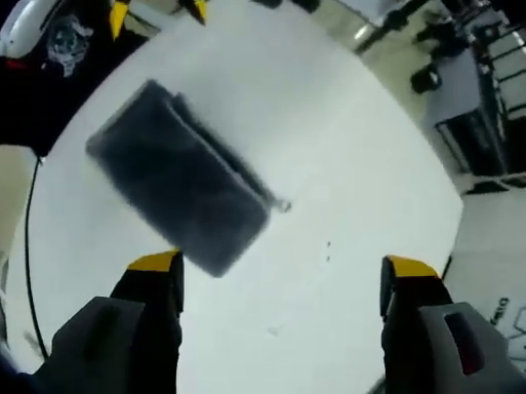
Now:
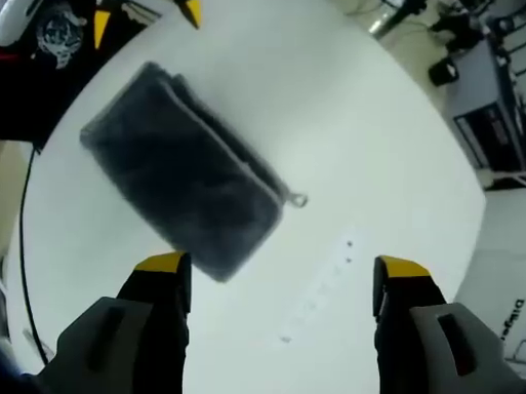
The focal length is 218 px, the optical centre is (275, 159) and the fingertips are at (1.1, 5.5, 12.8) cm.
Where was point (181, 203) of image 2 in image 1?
[179, 209]
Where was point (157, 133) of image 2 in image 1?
[159, 147]
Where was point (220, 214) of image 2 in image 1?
[215, 218]
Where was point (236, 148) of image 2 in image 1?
[229, 159]
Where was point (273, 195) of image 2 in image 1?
[261, 201]
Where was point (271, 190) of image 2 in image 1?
[259, 196]
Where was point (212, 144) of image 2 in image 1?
[208, 156]
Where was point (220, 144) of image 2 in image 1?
[215, 156]
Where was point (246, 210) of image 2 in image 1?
[238, 215]
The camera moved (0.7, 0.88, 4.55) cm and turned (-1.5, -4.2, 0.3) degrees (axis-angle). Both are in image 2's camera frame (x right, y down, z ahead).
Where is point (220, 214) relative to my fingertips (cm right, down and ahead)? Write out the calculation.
Match in image 1: (215, 218)
Lens distortion: too large to triangulate
Depth by eye ≈ 29.2 cm
Right of the camera ≈ -7.7 cm
Down from the camera ≈ 7.8 cm
Offset = (right, down, depth) − fingertips = (-7.7, 7.8, 29.2) − (1.1, 5.5, 12.8) = (-8.8, 2.3, 16.4) cm
Between the fingers? no
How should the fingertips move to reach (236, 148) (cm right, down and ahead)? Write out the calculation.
Match in image 1: (229, 159)
Lens distortion: small
Without the rotation = (229, 159) rotated by (1.5, 4.2, -0.3) degrees = (245, 154)
Shift in x = 245 − 236 = 9 px, too small to triangulate
Depth by eye ≈ 32.9 cm
Right of the camera = (x − centre x) × depth / focal length = (236 − 275) × 32.9 / 218 = -5.9 cm
Down from the camera = (y − centre y) × depth / focal length = (148 − 159) × 32.9 / 218 = -1.7 cm
Offset = (right, down, depth) − fingertips = (-5.9, -1.7, 32.9) − (1.1, 5.5, 12.8) = (-7.0, -7.2, 20.1) cm
Between the fingers? no
